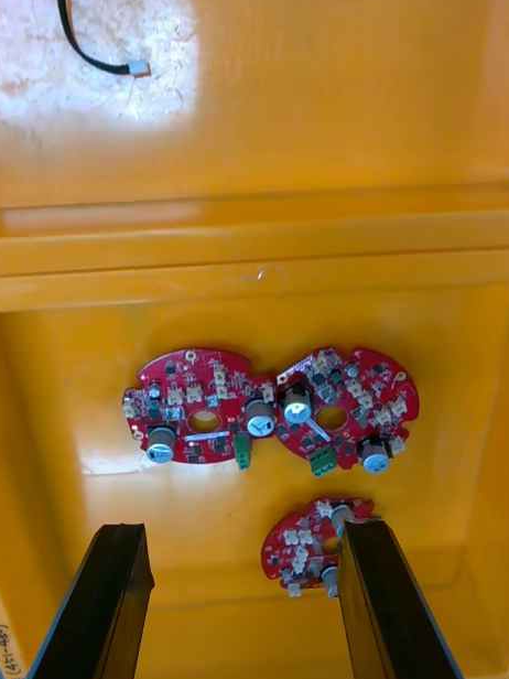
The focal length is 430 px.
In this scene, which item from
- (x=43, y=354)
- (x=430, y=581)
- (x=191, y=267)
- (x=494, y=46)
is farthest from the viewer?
(x=430, y=581)

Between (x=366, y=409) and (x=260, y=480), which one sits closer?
(x=366, y=409)

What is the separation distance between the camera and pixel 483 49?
204mm

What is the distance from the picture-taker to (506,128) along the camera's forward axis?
0.219 metres

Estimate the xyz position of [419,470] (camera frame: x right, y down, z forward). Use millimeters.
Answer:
(115, 91, 304)

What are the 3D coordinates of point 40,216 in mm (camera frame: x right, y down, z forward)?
(-105, -60, 208)

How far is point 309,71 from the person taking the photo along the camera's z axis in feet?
0.666

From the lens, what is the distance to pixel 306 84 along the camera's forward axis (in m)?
0.205

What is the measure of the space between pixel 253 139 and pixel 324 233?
0.078 metres

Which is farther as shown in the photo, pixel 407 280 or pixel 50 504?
pixel 50 504

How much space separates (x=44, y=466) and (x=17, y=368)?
7.3 cm

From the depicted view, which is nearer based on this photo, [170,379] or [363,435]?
[170,379]

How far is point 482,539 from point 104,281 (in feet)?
1.019

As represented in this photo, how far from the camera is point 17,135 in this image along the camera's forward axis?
20.5 cm

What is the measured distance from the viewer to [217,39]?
19.5 cm

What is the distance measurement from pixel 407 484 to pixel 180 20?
1.012ft

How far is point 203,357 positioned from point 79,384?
0.081 m

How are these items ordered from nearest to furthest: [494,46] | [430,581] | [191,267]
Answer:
1. [191,267]
2. [494,46]
3. [430,581]

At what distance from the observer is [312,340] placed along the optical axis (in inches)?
10.13

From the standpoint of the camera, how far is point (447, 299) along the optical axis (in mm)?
253

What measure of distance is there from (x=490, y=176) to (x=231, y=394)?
0.606 ft

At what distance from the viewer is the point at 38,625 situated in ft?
0.936

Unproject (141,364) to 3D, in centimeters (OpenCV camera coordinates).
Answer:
(-6.7, 1.5, 25.7)
